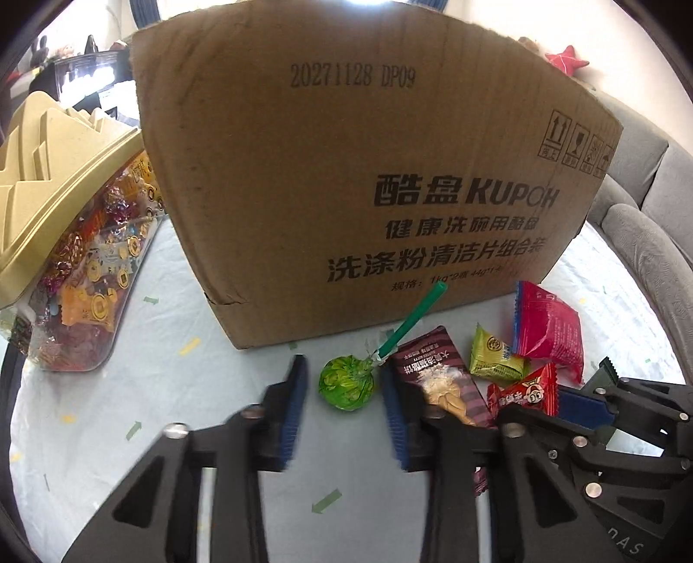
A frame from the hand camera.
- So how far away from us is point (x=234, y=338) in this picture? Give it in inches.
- 4.9 inches.
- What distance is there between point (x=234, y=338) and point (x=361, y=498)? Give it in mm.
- 99 millimetres.
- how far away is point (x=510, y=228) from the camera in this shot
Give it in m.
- 0.110 metres.
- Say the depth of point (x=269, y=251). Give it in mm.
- 89 millimetres.
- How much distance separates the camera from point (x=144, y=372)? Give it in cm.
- 12.4 centimetres.
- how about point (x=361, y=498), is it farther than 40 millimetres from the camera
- Yes.
